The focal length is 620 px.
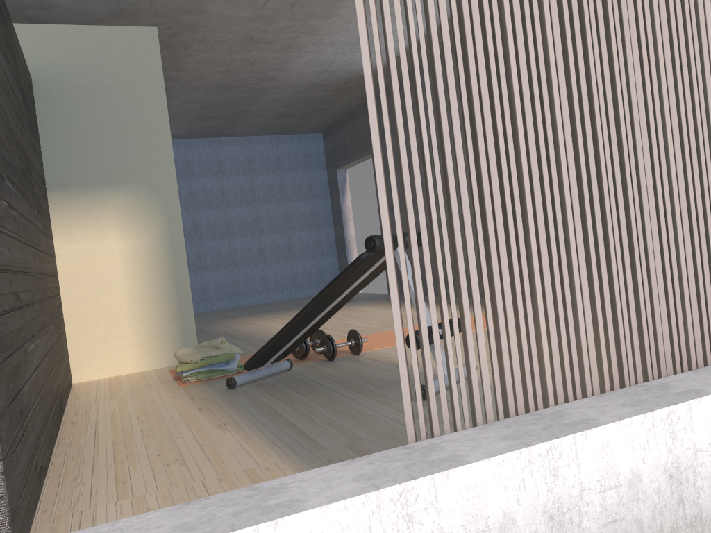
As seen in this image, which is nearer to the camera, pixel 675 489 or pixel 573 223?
pixel 675 489

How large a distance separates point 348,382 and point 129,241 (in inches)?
85.3

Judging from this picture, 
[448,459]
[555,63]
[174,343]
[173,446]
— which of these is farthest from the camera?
[174,343]

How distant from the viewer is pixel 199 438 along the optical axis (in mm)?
2519

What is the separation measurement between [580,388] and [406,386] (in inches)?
19.1

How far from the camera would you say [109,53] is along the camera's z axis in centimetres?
444

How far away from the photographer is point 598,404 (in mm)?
1449

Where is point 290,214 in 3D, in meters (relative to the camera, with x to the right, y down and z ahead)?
(-1.10, -0.87, 10.40)

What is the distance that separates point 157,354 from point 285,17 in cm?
304

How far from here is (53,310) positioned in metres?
3.51

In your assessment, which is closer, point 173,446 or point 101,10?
point 173,446

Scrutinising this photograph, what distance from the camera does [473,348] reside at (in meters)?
1.42

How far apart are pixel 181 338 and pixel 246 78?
3554 mm

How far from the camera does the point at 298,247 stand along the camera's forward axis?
10443 millimetres

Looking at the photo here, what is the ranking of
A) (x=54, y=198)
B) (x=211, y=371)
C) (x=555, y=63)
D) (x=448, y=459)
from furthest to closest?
(x=54, y=198) > (x=211, y=371) > (x=555, y=63) > (x=448, y=459)

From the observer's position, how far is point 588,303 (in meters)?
1.55

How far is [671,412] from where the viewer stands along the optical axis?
137 cm

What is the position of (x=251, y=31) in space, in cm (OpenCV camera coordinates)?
(-94, -212, 557)

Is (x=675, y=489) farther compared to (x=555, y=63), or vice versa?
(x=555, y=63)

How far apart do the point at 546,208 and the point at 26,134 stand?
2919mm

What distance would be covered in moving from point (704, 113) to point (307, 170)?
29.8ft

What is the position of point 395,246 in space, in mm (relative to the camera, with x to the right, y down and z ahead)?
(189, -97, 2912)

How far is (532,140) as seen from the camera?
1498mm
